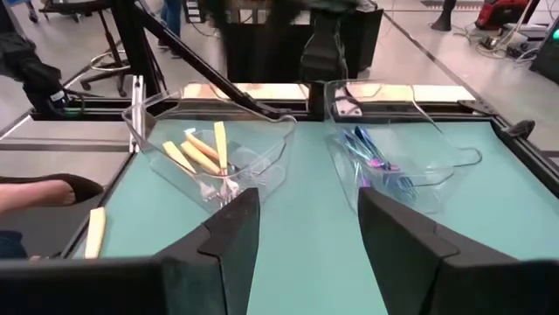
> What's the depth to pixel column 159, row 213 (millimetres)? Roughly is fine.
434 mm.
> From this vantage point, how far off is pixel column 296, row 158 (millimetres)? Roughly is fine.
531 mm.
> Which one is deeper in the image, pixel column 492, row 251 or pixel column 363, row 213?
Pixel column 363, row 213.
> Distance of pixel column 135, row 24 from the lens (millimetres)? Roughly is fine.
509 mm.
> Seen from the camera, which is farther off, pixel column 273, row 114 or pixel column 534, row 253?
Pixel column 273, row 114.
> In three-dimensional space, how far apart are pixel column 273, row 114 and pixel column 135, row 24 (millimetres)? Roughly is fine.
306 mm.
